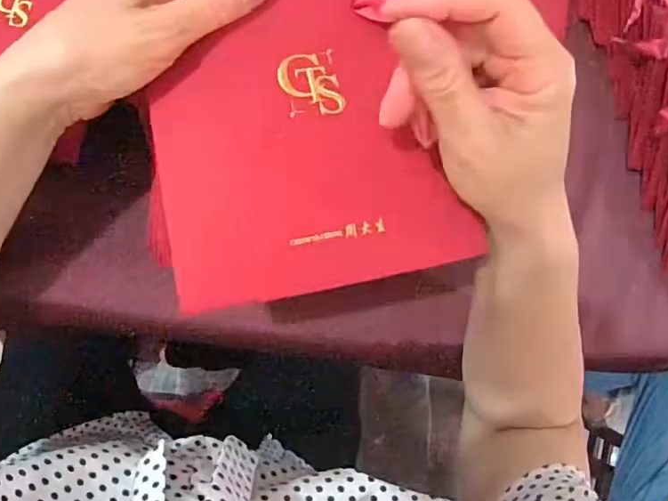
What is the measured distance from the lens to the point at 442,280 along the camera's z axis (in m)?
0.356

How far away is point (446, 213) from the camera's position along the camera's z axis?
24.1 centimetres

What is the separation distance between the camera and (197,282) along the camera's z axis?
0.701 feet

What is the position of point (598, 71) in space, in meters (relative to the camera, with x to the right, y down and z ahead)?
(0.260, -0.164, 0.458)

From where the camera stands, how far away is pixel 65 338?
47.3cm

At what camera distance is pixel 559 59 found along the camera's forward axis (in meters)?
0.174

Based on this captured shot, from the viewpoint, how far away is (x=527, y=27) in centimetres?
16.8

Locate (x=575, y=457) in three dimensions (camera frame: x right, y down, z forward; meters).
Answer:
(0.167, 0.136, 0.321)

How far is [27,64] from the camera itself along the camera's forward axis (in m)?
0.176

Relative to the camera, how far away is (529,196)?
0.688ft

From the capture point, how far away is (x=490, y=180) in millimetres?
203
